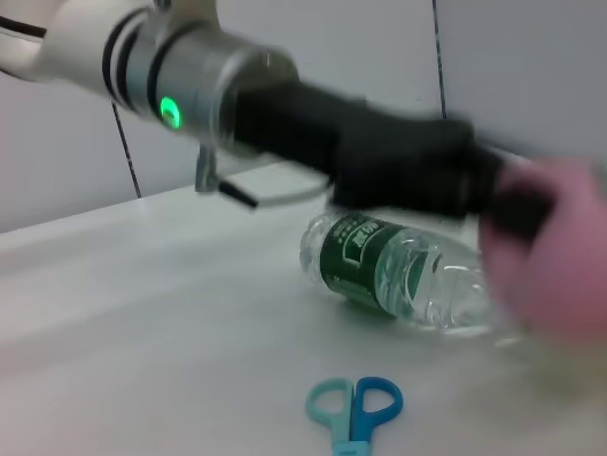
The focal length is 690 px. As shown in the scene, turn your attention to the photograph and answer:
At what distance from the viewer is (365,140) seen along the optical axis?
32.9 centimetres

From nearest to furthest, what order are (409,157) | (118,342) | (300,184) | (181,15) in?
(409,157)
(181,15)
(118,342)
(300,184)

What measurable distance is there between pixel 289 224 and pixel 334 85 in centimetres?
26.2

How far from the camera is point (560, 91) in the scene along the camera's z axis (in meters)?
0.678

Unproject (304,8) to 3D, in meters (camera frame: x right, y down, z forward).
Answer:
(0.001, -0.256, 0.809)

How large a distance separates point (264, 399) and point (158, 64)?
20.0cm

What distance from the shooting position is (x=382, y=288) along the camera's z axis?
0.435 m

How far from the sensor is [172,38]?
0.381 meters

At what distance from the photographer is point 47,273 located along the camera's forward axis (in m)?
0.648

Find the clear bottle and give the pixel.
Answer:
(402, 272)

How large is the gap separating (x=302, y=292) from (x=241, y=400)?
131 mm

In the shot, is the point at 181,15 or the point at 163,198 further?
the point at 163,198

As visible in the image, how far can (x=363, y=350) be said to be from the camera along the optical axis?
1.453 feet

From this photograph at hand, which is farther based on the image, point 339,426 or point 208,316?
point 208,316

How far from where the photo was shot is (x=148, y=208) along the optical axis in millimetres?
779

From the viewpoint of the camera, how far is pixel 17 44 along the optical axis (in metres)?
0.430

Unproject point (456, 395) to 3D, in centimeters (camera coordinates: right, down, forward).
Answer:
(8.5, 9.3, 38.7)

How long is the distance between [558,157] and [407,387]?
407 millimetres
